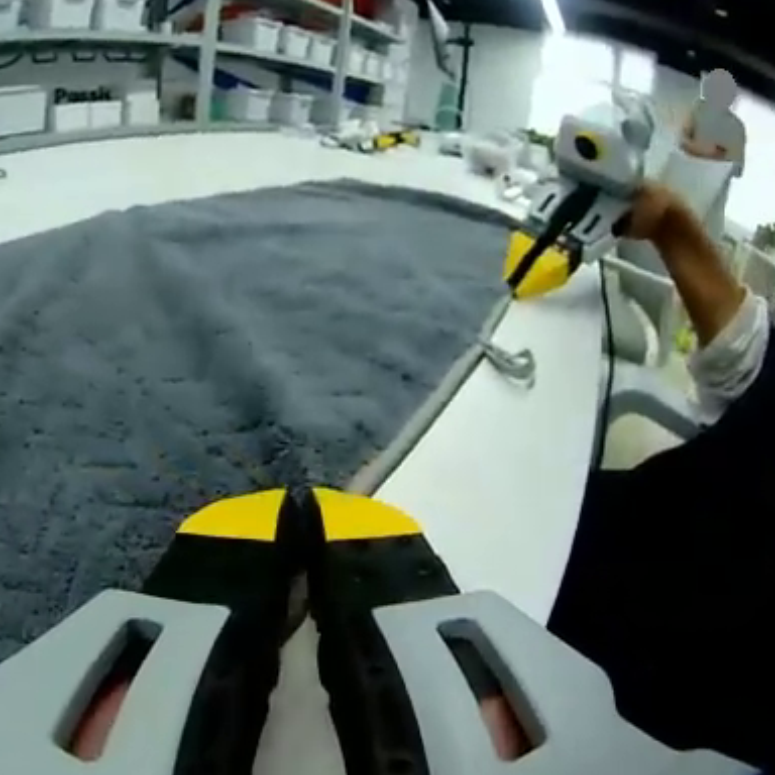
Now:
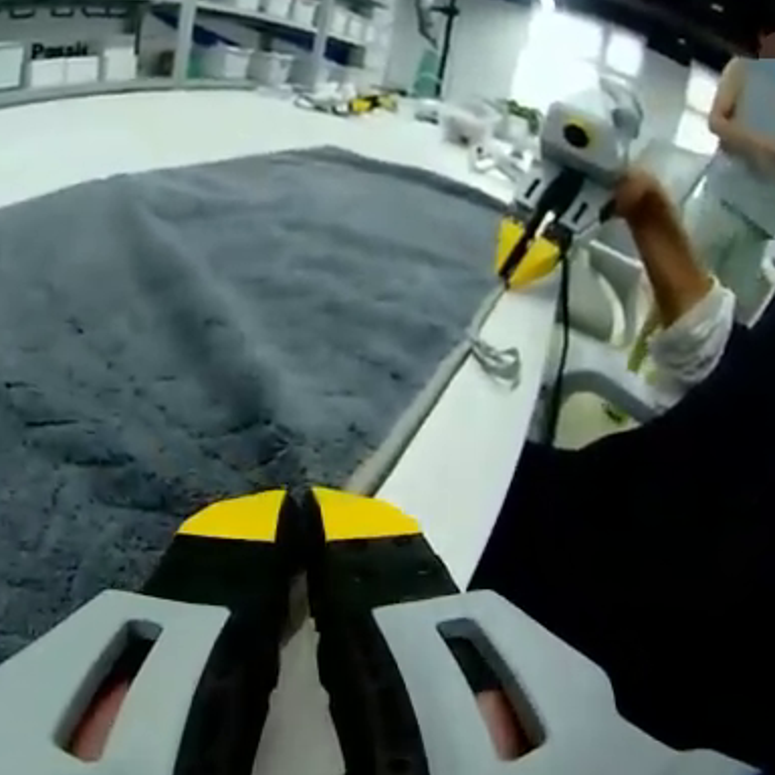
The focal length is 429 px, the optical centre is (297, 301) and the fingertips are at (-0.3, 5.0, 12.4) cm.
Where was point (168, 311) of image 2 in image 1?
[179, 323]
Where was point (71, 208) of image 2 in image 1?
[89, 235]
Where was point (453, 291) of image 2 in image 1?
[464, 300]
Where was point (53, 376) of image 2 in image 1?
[62, 384]
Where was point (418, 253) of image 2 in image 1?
[431, 267]
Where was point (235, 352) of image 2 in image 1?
[242, 359]
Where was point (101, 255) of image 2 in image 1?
[116, 274]
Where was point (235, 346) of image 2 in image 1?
[243, 353]
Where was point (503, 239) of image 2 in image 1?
[514, 250]
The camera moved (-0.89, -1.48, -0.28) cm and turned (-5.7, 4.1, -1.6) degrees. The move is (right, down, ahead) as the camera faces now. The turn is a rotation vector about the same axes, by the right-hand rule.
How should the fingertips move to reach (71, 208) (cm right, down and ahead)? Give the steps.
Same point in image 1: (89, 235)
Lens distortion: too large to triangulate
Estimated depth ≈ 28.8 cm
Right of the camera ≈ -17.1 cm
Down from the camera ≈ -7.0 cm
Offset = (right, down, depth) - fingertips = (-17.1, -7.0, 28.8) - (-0.3, 5.0, 12.4) = (-16.8, -12.0, 16.4) cm
Would closing now pinch that exact spot? no
